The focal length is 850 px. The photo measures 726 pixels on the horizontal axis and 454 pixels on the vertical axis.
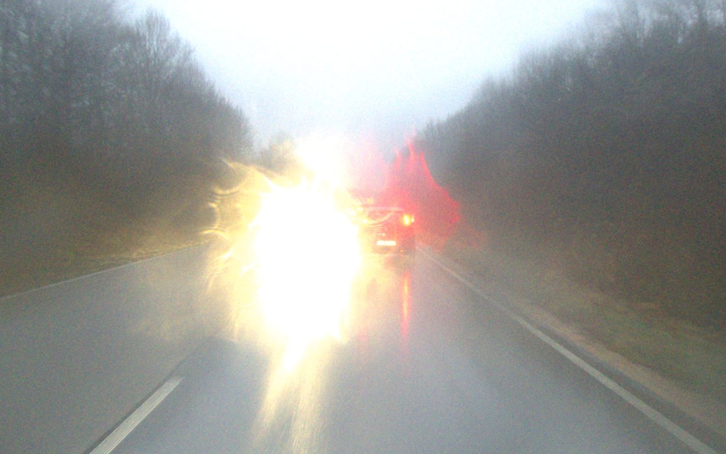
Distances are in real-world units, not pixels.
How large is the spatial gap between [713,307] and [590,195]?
16721 millimetres

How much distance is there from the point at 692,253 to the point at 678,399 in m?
12.7

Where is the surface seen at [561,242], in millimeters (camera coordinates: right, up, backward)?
(7802, -569, -33449)

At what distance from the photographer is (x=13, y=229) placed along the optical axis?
2414 centimetres

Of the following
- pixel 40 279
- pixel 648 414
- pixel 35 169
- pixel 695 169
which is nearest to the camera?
pixel 648 414

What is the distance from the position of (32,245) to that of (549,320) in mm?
16810

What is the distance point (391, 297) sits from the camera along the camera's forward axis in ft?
74.5

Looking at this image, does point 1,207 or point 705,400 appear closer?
point 705,400

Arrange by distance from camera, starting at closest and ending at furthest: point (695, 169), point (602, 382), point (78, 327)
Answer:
point (602, 382), point (78, 327), point (695, 169)

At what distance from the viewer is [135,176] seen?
39388 mm

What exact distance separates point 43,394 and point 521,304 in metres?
8.73

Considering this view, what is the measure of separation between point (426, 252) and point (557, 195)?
14.4 metres

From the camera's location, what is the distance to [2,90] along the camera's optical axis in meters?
23.6

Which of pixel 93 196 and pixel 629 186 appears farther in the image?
pixel 93 196

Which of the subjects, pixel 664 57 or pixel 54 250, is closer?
pixel 54 250

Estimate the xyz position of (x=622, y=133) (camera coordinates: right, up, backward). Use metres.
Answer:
(8.19, 2.80, -26.75)

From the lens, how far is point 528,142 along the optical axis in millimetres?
34638

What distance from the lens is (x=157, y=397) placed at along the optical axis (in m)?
6.98

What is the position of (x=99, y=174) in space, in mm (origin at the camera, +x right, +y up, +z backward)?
(-10827, 2061, -35227)

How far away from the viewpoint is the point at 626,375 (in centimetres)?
848

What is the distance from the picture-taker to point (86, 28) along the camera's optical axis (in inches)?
1260

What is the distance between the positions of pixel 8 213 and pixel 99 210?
9.69 m

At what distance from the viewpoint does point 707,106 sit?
23834 mm
